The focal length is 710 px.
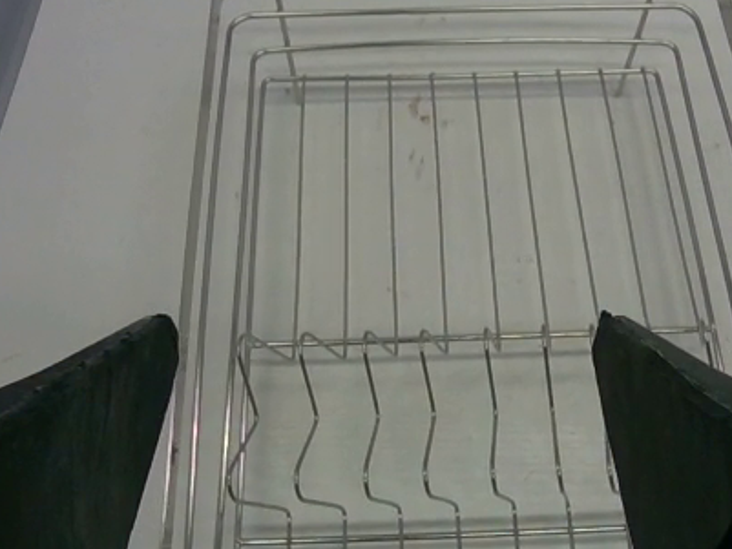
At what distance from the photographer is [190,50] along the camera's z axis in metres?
0.544

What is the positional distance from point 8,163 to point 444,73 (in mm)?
317

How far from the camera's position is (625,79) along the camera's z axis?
1.682ft

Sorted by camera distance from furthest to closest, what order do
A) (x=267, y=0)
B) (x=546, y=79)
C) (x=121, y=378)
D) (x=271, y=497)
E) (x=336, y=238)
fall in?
(x=267, y=0) → (x=546, y=79) → (x=336, y=238) → (x=271, y=497) → (x=121, y=378)

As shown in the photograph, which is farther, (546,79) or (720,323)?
(546,79)

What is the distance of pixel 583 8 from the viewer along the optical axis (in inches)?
18.43

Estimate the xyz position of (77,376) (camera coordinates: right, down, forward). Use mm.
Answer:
(-43, 15, 110)

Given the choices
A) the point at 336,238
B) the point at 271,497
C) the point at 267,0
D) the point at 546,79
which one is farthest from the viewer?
the point at 267,0

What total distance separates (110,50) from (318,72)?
16.1 centimetres

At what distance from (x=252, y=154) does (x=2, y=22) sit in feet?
0.844

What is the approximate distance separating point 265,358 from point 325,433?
2.37 inches

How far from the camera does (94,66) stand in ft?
1.781

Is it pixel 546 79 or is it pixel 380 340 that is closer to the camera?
pixel 380 340

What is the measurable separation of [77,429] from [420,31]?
486mm

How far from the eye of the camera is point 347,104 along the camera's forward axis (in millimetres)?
516

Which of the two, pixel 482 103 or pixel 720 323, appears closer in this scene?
pixel 720 323

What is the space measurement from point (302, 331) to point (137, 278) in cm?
11.4

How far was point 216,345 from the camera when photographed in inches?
17.81

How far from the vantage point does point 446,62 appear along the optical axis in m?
0.527

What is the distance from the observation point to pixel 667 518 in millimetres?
105

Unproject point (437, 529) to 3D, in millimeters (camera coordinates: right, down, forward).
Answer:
(40, 143, 403)

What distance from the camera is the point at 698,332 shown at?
43.7 centimetres

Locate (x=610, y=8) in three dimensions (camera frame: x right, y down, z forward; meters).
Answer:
(0.162, -0.176, 0.452)
